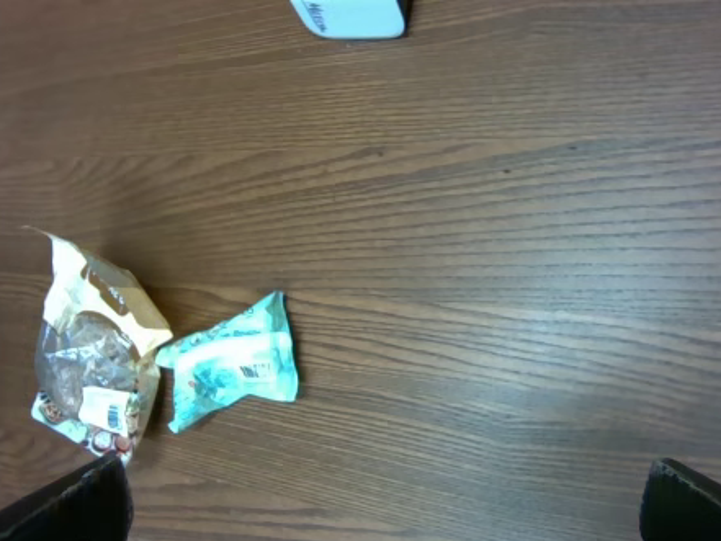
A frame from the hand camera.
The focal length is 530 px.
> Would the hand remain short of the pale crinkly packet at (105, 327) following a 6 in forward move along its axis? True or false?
True.
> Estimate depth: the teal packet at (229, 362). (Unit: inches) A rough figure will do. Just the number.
16
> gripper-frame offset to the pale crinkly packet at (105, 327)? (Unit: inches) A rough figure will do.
left 9, down 6 and forward 12
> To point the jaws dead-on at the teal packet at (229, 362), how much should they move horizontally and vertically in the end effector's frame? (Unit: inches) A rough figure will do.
left 5 and down 6
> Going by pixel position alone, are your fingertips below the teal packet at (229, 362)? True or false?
True.
